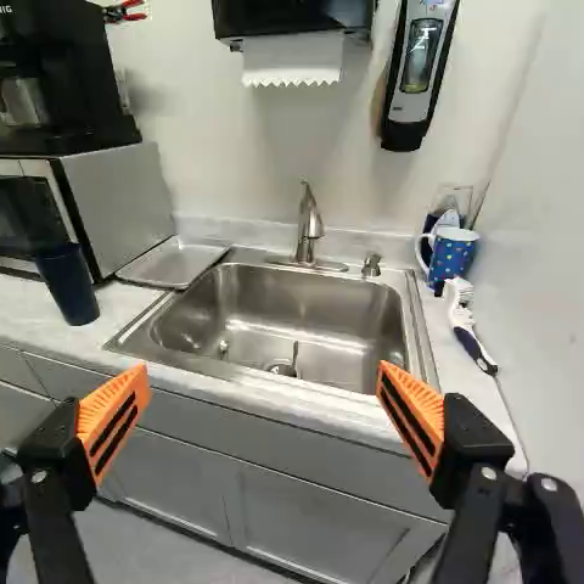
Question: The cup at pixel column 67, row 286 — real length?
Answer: End to end, the cup at pixel column 67, row 286 spans about 17.9 centimetres.

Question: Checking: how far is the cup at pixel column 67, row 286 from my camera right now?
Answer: The camera sees the cup at pixel column 67, row 286 at a depth of 58.0 centimetres.

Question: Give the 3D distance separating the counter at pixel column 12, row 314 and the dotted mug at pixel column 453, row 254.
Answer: Measured in 3D, the distance from the counter at pixel column 12, row 314 to the dotted mug at pixel column 453, row 254 is 105.0 centimetres.

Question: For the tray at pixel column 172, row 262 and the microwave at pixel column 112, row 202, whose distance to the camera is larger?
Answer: Comparing how far the tray at pixel column 172, row 262 and the microwave at pixel column 112, row 202 are from the camera, the farther is the tray.

